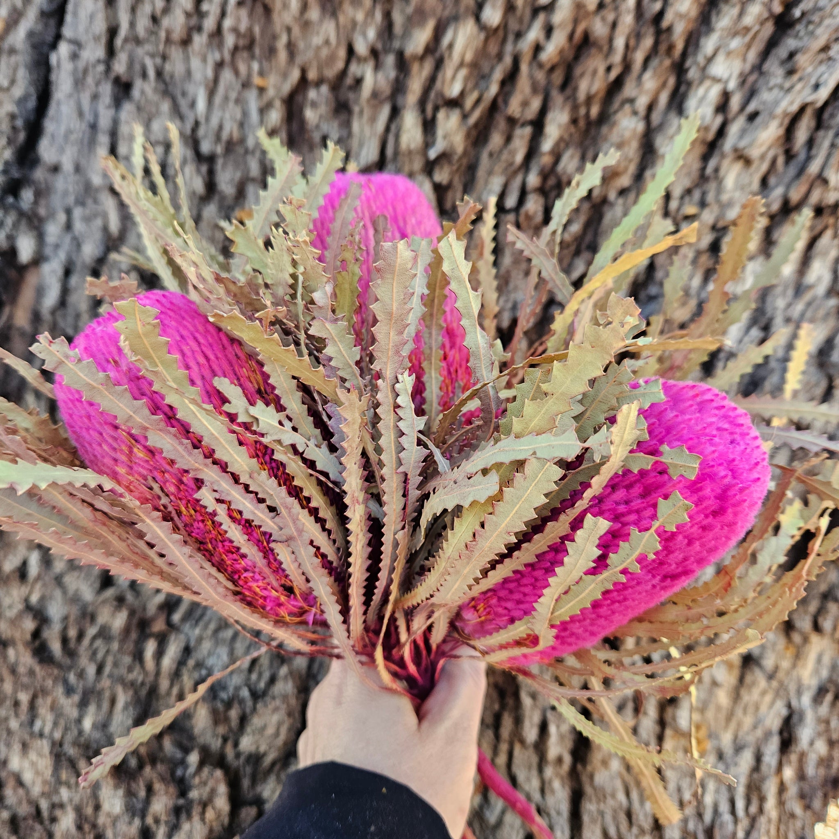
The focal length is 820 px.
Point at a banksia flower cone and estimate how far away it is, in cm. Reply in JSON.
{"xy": [635, 508], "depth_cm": 30.8}
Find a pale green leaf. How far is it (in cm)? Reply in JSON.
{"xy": [648, 198], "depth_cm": 39.0}
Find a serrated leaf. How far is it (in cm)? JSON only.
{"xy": [388, 377], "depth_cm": 30.2}
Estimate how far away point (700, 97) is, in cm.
48.3
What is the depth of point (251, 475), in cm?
30.6
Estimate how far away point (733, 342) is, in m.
0.498
